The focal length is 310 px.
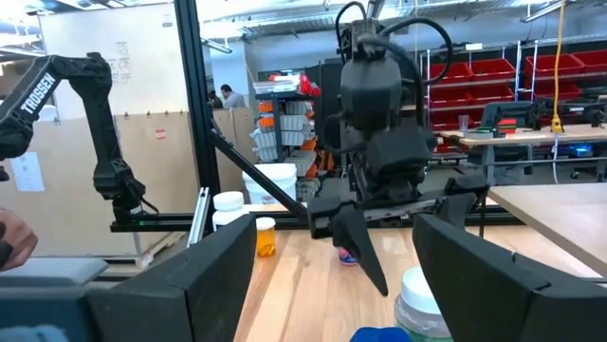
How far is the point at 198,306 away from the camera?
0.062 meters

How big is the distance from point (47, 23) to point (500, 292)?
3.692 metres

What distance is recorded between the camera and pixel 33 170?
210.6 centimetres

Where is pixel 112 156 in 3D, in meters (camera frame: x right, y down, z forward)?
(-0.455, -0.039, 0.720)

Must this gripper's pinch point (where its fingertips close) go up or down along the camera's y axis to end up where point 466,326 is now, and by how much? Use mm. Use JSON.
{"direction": "down", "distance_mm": 21}

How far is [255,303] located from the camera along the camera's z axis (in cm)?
44.5

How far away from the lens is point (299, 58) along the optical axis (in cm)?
461.7

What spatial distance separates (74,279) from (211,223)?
342 mm

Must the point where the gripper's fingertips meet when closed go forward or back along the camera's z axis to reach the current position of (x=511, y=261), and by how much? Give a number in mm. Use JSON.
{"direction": "back", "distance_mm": 41}

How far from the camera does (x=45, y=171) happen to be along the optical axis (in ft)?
6.905

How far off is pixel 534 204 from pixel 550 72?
4.636 metres

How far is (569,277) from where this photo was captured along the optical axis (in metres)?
0.062

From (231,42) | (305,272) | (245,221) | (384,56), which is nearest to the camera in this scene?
(245,221)

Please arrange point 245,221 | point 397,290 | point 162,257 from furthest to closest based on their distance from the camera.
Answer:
point 162,257
point 397,290
point 245,221

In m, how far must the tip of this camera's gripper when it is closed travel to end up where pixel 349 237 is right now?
0.190

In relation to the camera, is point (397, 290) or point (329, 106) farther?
point (329, 106)

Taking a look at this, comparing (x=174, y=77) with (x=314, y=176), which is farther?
(x=314, y=176)

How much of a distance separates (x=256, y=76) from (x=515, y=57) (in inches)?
141.93

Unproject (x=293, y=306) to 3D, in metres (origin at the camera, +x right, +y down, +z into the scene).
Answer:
(-0.016, 0.189, 0.434)

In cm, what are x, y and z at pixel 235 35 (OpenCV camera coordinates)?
(-101.9, -201.8, 450.2)

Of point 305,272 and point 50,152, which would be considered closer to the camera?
point 305,272

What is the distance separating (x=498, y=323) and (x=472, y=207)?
28.1 cm

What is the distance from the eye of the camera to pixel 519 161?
3037mm

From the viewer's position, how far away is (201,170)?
2.266ft

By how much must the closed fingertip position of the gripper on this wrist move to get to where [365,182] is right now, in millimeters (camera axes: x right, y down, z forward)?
(52, -8, 205)

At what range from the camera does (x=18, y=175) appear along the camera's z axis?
211.7 centimetres

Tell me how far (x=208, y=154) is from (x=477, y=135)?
91.04 inches
